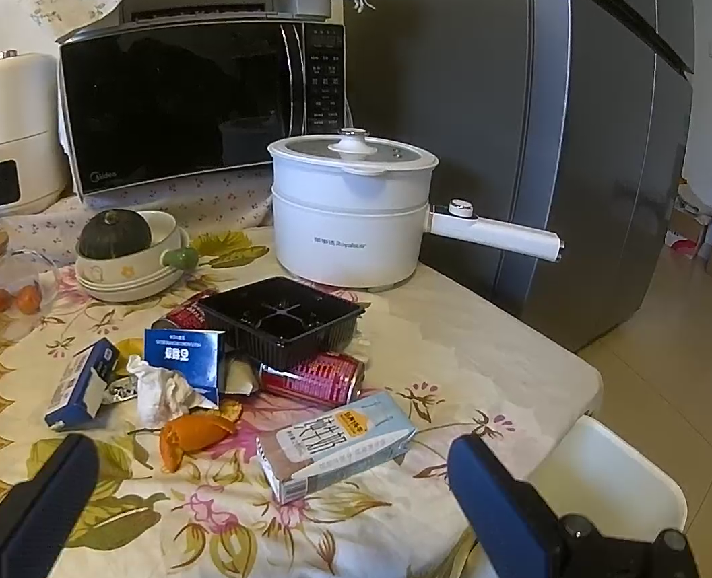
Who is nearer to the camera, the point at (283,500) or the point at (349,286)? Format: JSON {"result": "point at (283,500)"}
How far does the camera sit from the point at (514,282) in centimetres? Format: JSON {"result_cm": 66.4}
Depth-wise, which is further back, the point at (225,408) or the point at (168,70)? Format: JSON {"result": "point at (168,70)"}
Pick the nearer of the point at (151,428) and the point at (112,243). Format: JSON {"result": "point at (151,428)"}
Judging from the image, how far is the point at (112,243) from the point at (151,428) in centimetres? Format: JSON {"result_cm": 26.5}
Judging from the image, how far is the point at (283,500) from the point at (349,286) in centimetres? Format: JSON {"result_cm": 32.2}
